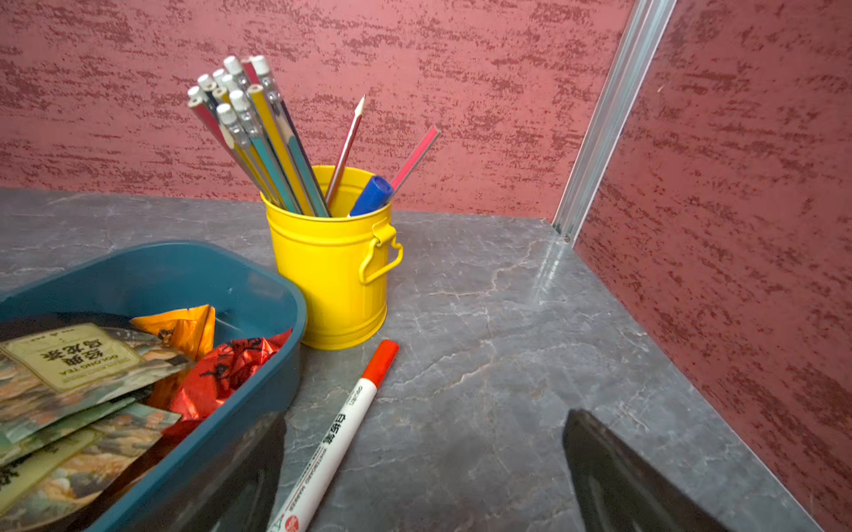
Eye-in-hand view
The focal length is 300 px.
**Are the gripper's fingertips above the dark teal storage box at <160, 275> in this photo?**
no

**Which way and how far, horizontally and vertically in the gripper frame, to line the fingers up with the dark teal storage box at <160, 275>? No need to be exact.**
8 inches left, 1 inch down

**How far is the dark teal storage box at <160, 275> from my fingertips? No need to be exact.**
roughly 10 inches

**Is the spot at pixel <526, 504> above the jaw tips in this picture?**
no

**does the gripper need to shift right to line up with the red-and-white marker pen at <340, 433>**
no

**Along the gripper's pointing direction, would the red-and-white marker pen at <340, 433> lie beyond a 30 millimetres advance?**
yes

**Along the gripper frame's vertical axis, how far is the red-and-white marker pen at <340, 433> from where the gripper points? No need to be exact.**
3 inches down

